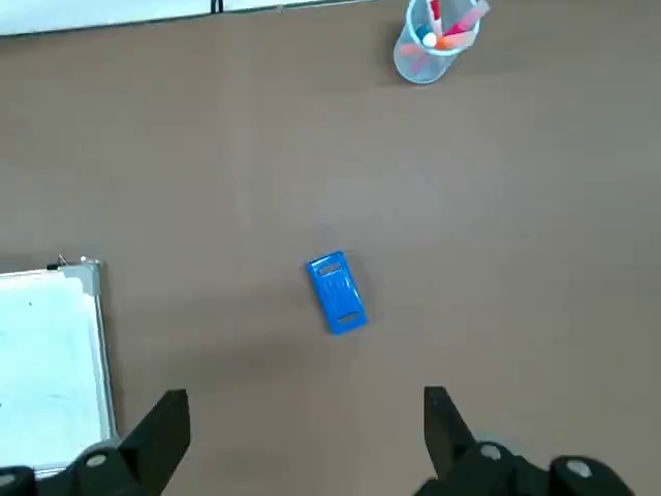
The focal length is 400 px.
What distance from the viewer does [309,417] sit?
57.7 centimetres

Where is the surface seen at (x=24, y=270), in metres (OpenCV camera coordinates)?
(-0.440, 0.029, 0.567)

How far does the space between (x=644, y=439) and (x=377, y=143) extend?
586 millimetres

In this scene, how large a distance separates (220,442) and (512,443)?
1.402ft

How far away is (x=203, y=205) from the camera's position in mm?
569

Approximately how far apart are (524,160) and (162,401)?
58.4 centimetres

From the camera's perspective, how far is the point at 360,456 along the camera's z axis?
22.80 inches

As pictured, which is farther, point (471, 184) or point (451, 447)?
point (471, 184)

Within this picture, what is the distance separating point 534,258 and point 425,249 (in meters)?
0.16

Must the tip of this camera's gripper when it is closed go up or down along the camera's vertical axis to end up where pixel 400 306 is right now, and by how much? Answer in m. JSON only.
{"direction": "down", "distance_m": 0.027}

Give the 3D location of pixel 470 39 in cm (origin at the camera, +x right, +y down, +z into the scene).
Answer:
(16.4, -24.8, 46.9)

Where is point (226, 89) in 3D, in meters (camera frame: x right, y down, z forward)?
(-0.150, -0.228, 0.567)

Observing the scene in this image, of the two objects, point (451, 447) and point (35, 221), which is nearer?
point (451, 447)

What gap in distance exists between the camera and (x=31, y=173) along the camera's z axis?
56.5 centimetres

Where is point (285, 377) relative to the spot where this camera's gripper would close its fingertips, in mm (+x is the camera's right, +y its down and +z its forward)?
(-58, 130, 420)

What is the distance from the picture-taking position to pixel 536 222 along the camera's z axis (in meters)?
0.58

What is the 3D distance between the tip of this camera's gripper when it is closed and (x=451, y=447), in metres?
0.07

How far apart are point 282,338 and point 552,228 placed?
42.2 centimetres

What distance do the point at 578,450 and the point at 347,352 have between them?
1.220ft

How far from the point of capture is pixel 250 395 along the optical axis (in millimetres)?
575

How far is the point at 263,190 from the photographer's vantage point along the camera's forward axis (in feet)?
1.87

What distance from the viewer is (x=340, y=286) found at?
54.1cm

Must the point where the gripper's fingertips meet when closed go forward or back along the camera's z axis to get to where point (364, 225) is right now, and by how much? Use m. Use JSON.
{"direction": "forward", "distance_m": 0.418}

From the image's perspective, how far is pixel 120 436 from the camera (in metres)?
0.57
